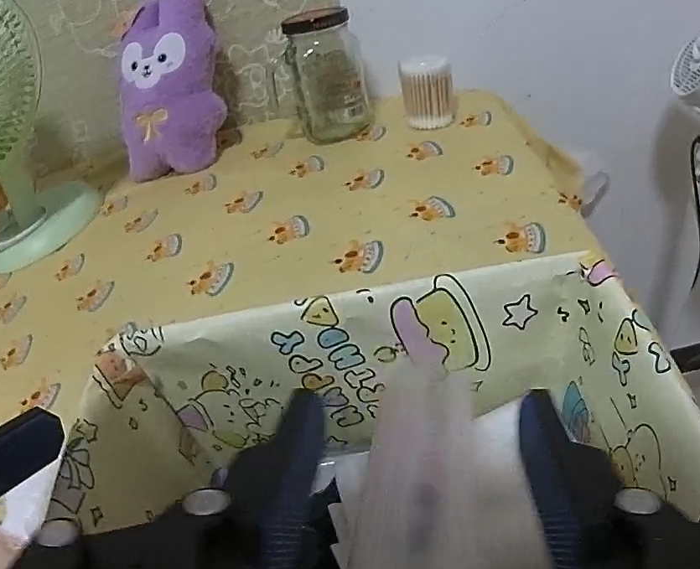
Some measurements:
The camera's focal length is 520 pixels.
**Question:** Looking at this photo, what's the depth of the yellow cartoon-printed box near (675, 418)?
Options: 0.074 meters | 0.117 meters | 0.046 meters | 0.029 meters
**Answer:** 0.117 meters

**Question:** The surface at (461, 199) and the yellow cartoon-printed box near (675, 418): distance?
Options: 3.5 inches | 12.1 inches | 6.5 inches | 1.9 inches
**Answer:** 12.1 inches

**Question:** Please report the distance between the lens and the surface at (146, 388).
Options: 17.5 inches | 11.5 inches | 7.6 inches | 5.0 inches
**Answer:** 7.6 inches

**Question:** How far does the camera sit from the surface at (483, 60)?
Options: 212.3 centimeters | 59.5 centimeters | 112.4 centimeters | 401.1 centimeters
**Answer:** 59.5 centimeters

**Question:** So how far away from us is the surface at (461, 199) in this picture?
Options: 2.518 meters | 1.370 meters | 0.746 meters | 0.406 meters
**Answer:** 0.406 meters

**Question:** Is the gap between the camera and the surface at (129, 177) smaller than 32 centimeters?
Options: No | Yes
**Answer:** No

